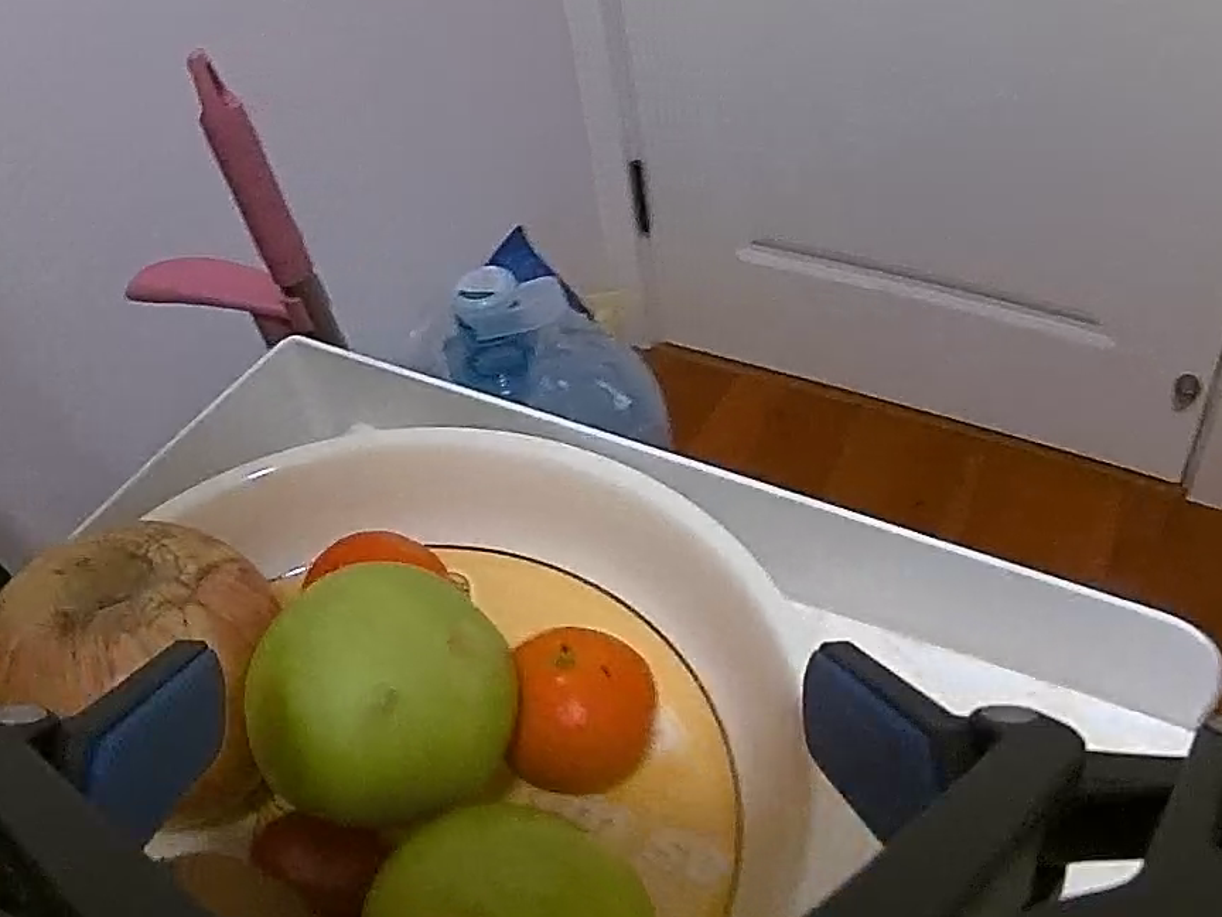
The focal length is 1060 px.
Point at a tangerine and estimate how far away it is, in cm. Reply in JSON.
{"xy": [579, 685], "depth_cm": 21.6}
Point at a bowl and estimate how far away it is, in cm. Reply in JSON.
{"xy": [719, 571], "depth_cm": 23.3}
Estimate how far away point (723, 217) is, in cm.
131.2
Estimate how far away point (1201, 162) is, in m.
0.880
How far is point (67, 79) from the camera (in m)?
0.717
